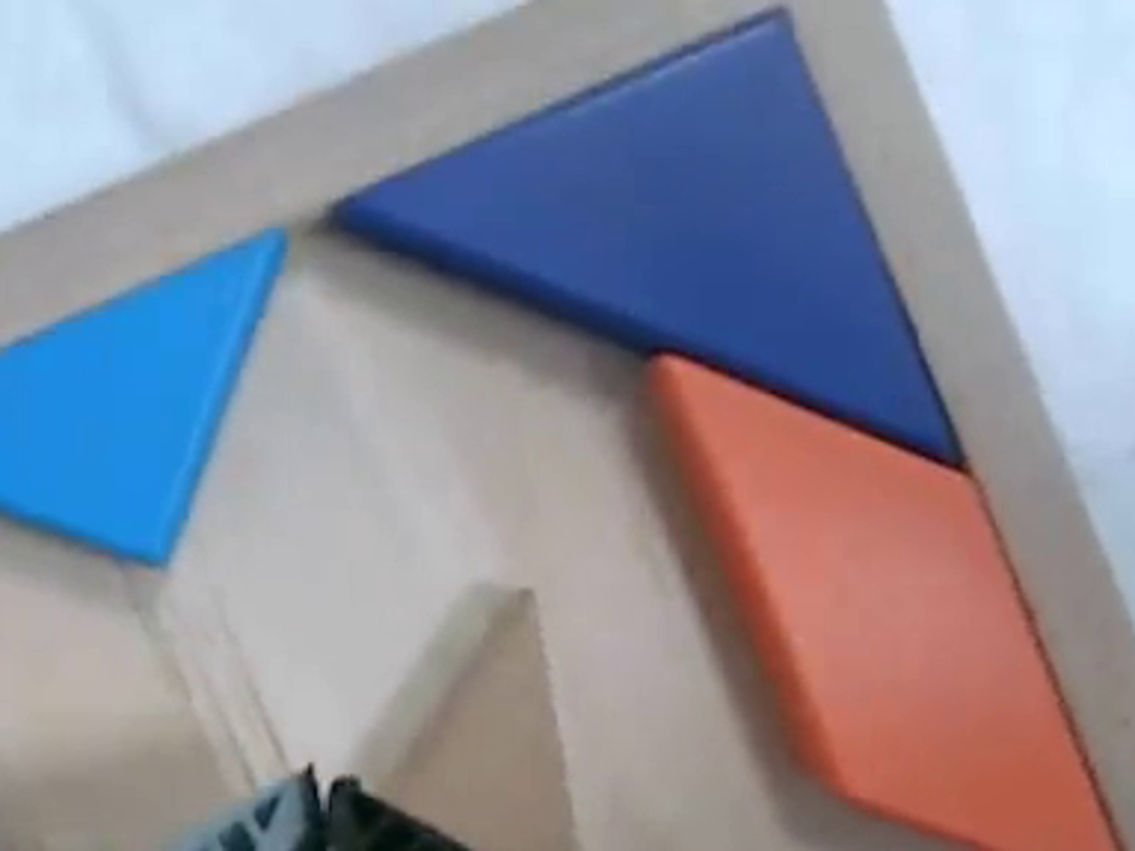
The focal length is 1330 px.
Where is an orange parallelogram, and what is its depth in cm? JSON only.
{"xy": [902, 630], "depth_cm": 13.6}
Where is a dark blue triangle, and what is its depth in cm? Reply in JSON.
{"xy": [680, 212], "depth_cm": 13.2}
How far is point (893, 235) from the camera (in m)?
0.133
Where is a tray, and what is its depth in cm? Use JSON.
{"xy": [546, 57], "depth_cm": 13.2}
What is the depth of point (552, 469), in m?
0.141
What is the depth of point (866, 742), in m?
0.136
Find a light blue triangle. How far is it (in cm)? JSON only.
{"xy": [75, 419], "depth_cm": 13.1}
